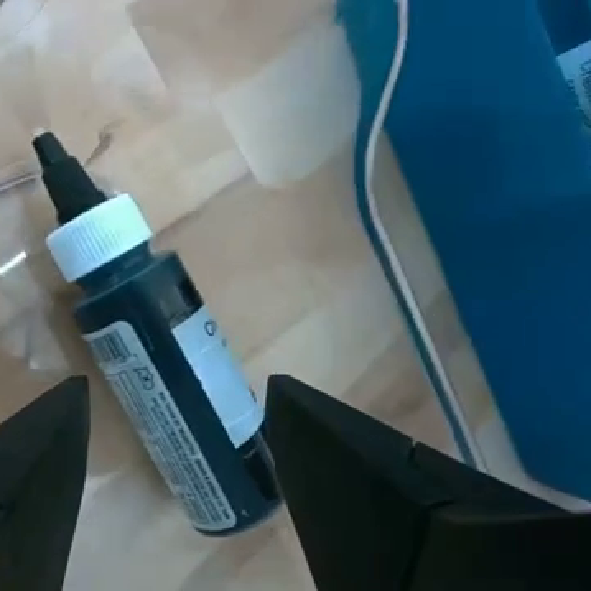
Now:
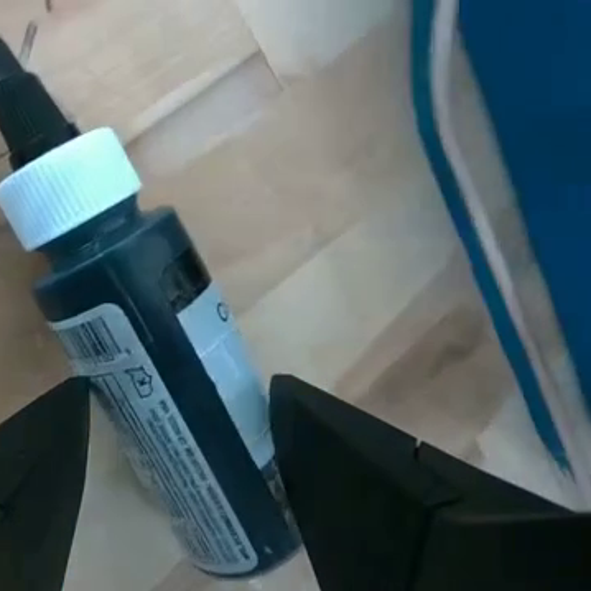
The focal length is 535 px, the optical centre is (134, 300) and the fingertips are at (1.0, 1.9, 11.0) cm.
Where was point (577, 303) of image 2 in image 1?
[500, 374]
